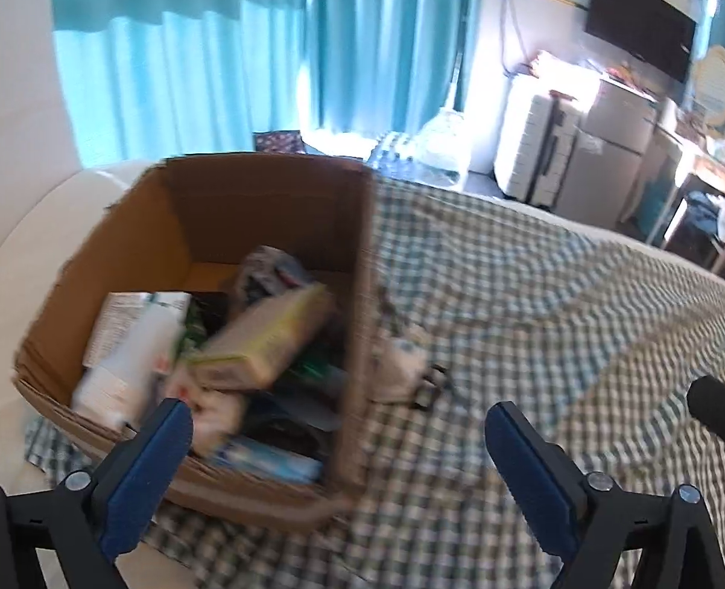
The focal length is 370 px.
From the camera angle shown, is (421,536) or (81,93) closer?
(421,536)

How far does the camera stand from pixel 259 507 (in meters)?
0.16

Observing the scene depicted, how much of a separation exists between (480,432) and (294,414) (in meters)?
0.17

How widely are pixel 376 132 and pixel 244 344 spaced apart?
7.027ft

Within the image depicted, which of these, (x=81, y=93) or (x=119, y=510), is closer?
(x=119, y=510)

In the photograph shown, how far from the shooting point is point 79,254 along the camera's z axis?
0.754 ft

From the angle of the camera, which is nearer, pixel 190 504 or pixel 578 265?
pixel 190 504

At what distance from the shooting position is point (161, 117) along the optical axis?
0.90 metres

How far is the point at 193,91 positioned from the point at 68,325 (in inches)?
42.70

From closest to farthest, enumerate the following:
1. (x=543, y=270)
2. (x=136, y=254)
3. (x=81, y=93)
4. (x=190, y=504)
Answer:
(x=190, y=504), (x=136, y=254), (x=543, y=270), (x=81, y=93)

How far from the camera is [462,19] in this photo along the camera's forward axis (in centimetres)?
152.0

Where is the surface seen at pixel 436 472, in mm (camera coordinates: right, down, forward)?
(61, 142, 270)

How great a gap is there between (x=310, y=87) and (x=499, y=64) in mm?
1078

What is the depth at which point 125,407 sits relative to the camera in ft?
0.60

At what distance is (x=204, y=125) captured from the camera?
1.11 meters

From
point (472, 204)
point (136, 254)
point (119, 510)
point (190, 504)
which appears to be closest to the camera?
point (119, 510)

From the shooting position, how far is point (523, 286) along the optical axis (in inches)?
16.85

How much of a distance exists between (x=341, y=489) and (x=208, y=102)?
4.283 feet

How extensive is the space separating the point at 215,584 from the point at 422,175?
1.67 metres

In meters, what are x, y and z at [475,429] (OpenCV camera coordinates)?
(0.106, 0.124, 0.317)

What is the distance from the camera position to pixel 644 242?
168.3 cm

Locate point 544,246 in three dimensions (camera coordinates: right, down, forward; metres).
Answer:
(0.257, -0.068, 0.477)

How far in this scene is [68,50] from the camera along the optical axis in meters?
0.49
